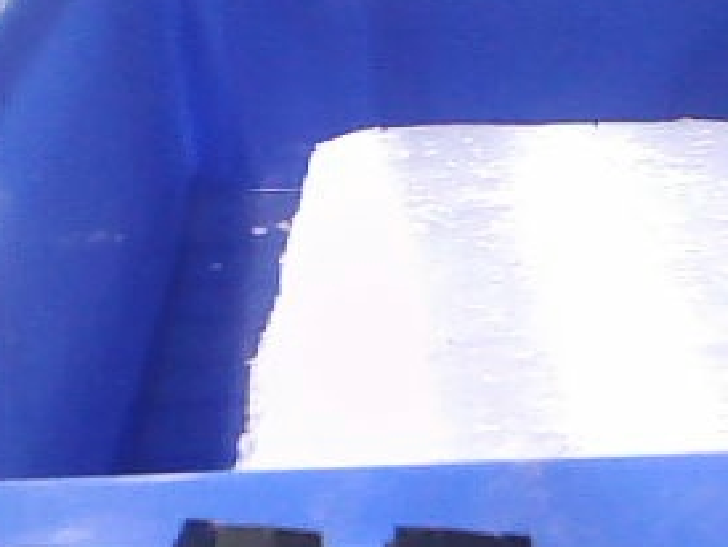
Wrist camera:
> How far from the camera would you say point [118, 67] is (cm)? A rough figure will do.
47 centimeters.
> Pick the farther one: point [290, 314] or point [492, 120].
Point [492, 120].
> Compute the depth of point [91, 147] in camera coordinates. Report lengths in cm. A rough figure will do.
42 centimeters.
> Point [314, 280] vs point [692, 67]: is the first one farther from the camera? True or false?
False.
> How far off is point [211, 227] from whoever took this picture (cm)? A rough figure will do.
58 centimeters.
